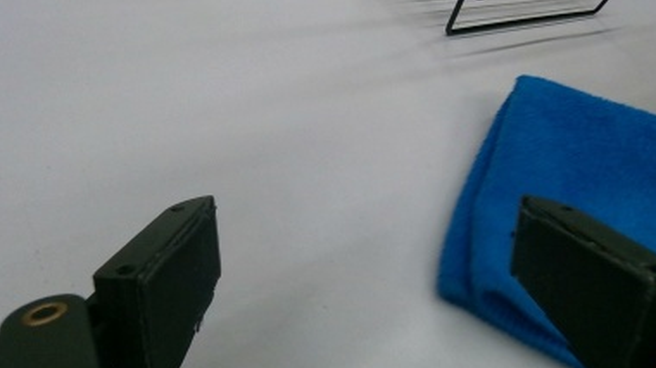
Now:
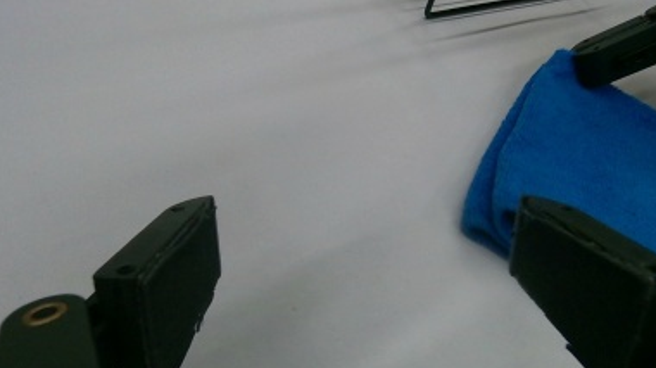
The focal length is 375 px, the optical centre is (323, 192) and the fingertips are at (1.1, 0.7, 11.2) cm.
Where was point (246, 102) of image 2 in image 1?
[266, 110]
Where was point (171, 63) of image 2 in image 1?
[195, 70]
